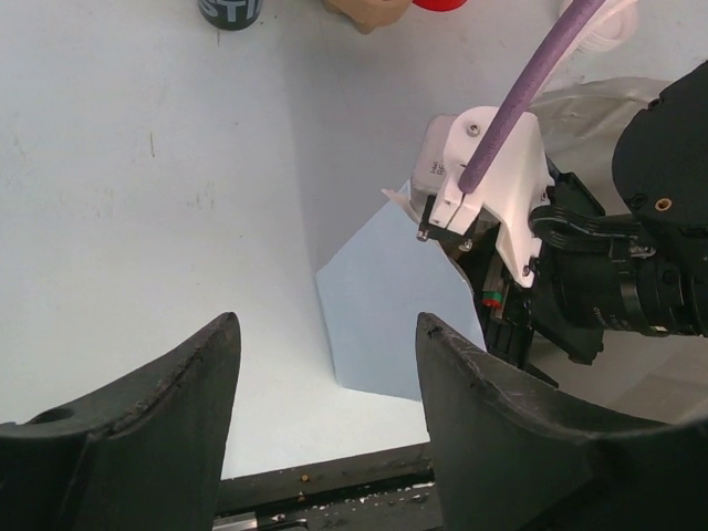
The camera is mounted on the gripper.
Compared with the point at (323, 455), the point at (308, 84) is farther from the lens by 73 millimeters.
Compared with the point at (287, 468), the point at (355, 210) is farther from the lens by 64 millimeters.
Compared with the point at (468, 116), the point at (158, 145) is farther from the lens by 248 millimeters.
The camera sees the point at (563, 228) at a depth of 222 millimeters.
